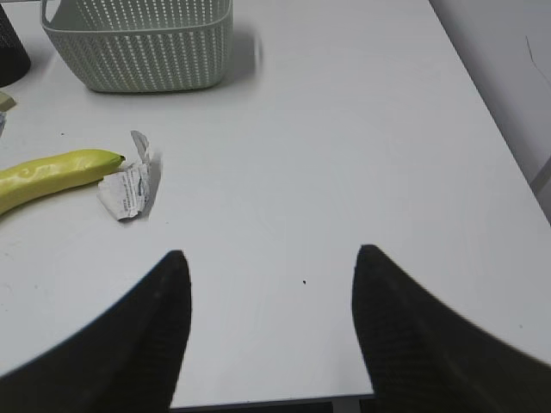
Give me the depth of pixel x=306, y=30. In this image, the depth of pixel x=306, y=30 is roughly 59.6 cm.
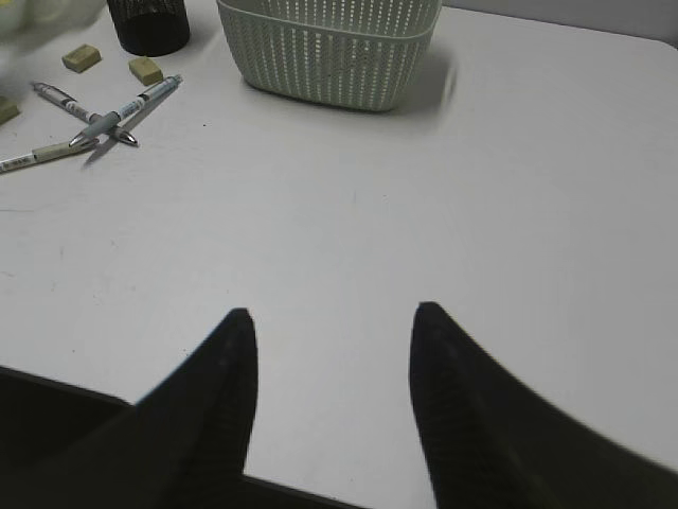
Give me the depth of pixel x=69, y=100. In this image, the depth of pixel x=69, y=100 is roughly 50.9 cm.
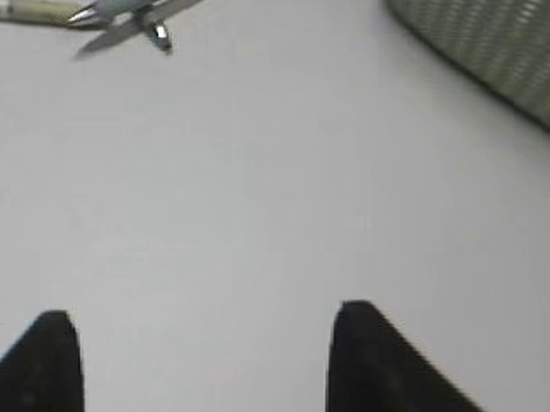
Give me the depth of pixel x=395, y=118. In this image, the depth of pixel x=395, y=118 is roughly 45.0 cm.
